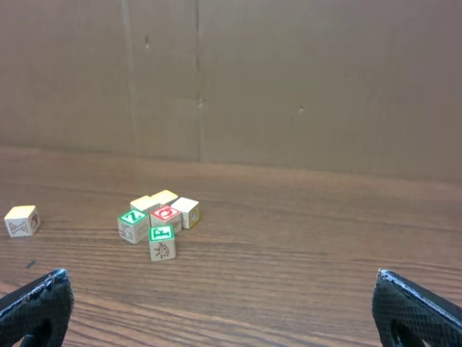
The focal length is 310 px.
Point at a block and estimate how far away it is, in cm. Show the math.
Pixel: (23, 222)
Endpoints: (21, 207), (23, 235)
Span in the image = √((23 - 21)² + (235 - 207)²) = 28 px
True span ≈ 3.9 cm
Distance from the camera = focal length · true span / span in the image = 310 · 3.9 / 28 = 43.2 cm
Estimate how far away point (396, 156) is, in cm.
57.2
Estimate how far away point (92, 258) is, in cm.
38.3
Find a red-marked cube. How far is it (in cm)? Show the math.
Pixel: (166, 216)
Endpoints: (151, 213), (181, 221)
Span in the image = √((181 - 151)² + (221 - 213)²) = 31 px
True span ≈ 4.1 cm
Distance from the camera = focal length · true span / span in the image = 310 · 4.1 / 31 = 41.0 cm
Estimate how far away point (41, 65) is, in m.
0.652
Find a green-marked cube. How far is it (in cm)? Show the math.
Pixel: (134, 221)
Endpoints: (133, 210), (133, 243)
Span in the image = 243 - 210 = 33 px
True span ≈ 4.3 cm
Distance from the camera = focal length · true span / span in the image = 310 · 4.3 / 33 = 40.4 cm
